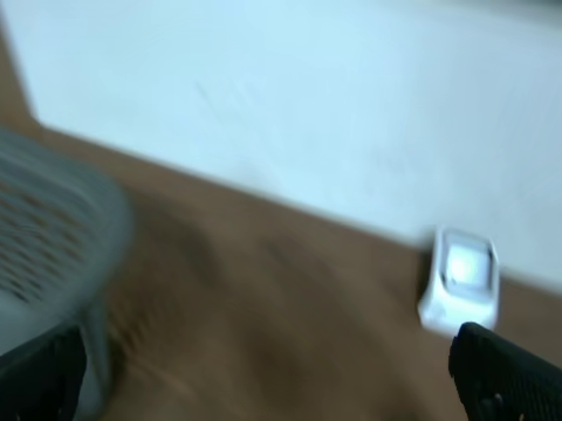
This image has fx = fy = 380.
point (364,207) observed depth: 641 mm
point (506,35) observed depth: 429 mm
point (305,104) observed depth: 550 mm
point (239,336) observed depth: 495 mm
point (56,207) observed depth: 288 mm
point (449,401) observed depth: 483 mm
